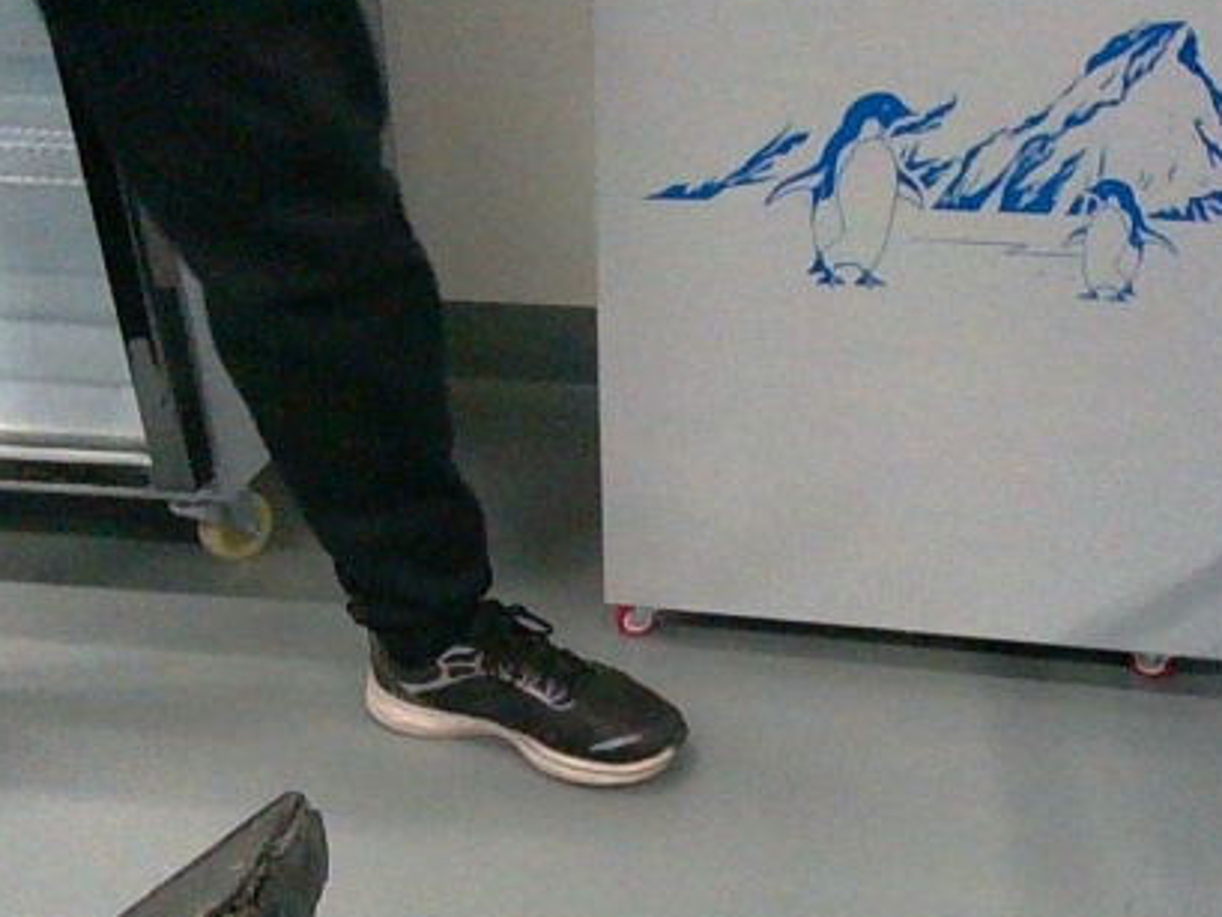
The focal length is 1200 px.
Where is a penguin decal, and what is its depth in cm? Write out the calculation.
Position in the image: (858, 177)
Endpoints: (810, 268), (901, 99)
Apparent size = sqrt((901 - 810)**2 + (268 - 99)**2) = 192 px
Physical size ~ 12.4 cm
Distance = focal length * physical size / apparent size = 1200 * 12.4 / 192 = 77.5 cm
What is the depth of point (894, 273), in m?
0.834
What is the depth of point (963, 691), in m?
1.006
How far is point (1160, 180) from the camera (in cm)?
77.9
